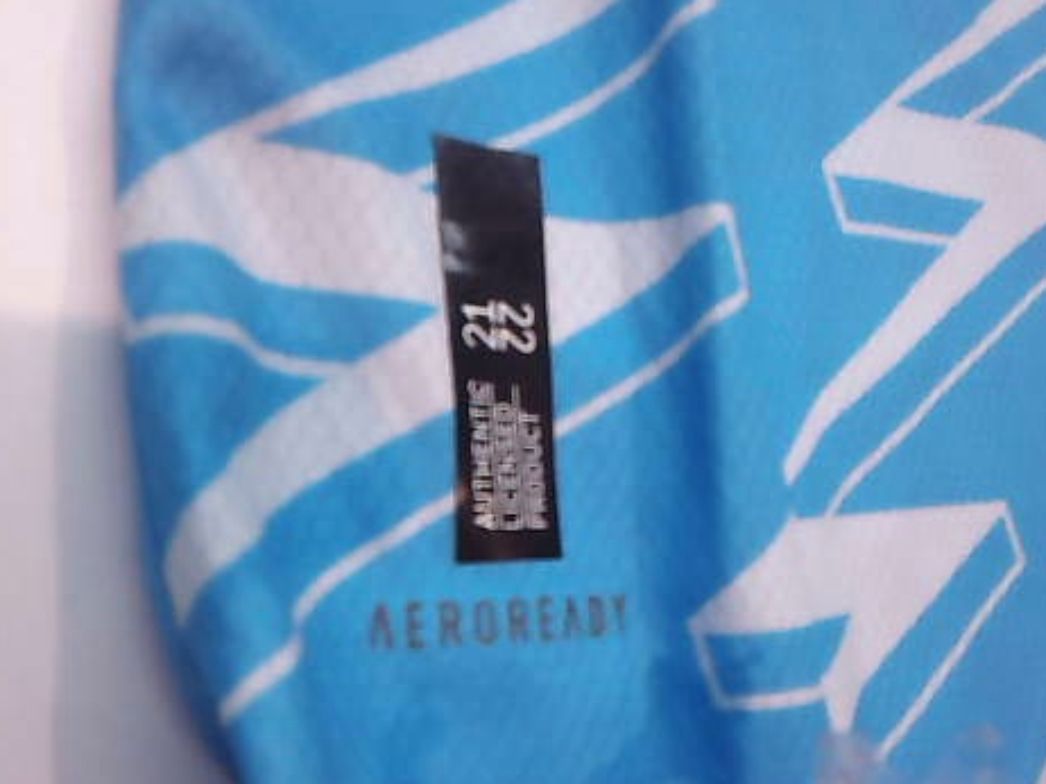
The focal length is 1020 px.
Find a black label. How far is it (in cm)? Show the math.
Pixel: (490, 189)
Edge pixels: (487, 148), (508, 557)
Size in pixels = sqrt((508 - 487)^2 + (557 - 148)^2) = 410 px
Actual size: about 4.9 cm
Depth = focal length * actual size / size in pixels = 1020 * 4.9 / 410 = 12.2 cm
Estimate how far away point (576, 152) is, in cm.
12.9
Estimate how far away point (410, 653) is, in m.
0.11
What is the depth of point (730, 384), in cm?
13.3
